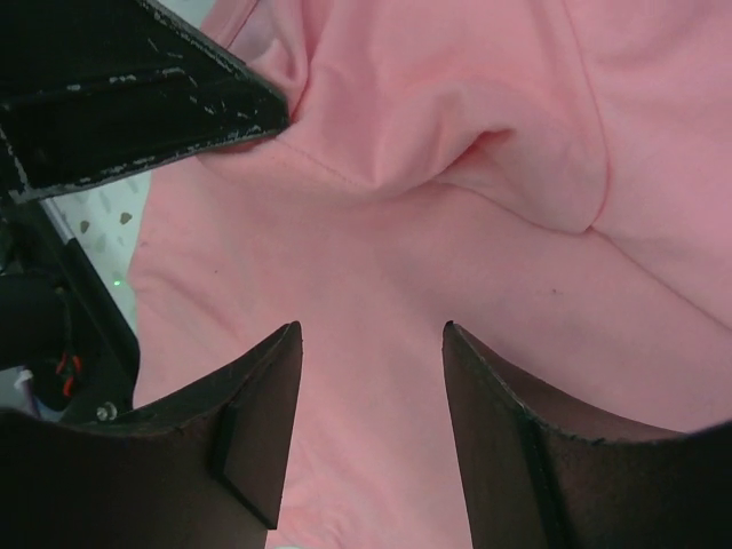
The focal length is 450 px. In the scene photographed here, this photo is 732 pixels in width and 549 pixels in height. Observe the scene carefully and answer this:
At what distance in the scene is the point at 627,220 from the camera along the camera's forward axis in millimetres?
157

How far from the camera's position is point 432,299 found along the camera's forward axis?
19.7 centimetres

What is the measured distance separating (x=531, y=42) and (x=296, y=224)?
5.07 inches

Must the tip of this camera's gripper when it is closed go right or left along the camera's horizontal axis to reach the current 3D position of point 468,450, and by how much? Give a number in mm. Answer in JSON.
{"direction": "right", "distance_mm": 25}

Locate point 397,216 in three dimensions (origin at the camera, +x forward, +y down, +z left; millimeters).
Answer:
(199, -29, -10)

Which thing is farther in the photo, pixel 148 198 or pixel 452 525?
pixel 148 198

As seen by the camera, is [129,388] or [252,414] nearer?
[252,414]

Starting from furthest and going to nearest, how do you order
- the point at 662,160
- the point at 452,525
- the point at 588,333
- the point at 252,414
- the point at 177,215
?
the point at 177,215, the point at 452,525, the point at 588,333, the point at 662,160, the point at 252,414

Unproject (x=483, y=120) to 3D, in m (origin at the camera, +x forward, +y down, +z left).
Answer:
(0.161, -0.058, -0.039)

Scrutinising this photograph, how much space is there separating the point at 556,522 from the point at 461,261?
133 mm

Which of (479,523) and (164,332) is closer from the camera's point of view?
(479,523)

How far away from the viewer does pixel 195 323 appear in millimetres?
266

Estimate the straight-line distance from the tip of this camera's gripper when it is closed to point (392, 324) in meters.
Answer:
0.059

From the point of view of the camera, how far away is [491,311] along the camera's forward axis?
185mm

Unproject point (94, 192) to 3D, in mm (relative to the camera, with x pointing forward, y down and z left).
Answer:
(304, -61, 191)

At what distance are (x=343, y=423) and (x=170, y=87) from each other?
168mm

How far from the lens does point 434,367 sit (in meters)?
0.200

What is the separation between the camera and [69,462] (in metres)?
0.042

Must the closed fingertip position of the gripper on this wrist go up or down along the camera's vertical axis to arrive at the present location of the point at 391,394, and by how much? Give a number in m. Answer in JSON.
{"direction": "down", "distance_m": 0.035}

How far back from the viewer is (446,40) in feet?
0.575

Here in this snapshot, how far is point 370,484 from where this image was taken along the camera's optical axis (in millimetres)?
225

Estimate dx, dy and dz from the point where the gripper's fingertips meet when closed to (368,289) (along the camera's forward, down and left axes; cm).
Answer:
(6.2, -1.4, 0.2)

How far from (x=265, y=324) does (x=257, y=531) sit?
6.06 inches

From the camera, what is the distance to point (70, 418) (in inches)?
13.37

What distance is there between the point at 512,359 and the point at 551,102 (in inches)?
3.92

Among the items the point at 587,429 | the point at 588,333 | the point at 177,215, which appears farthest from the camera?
the point at 177,215

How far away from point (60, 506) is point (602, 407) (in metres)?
0.175
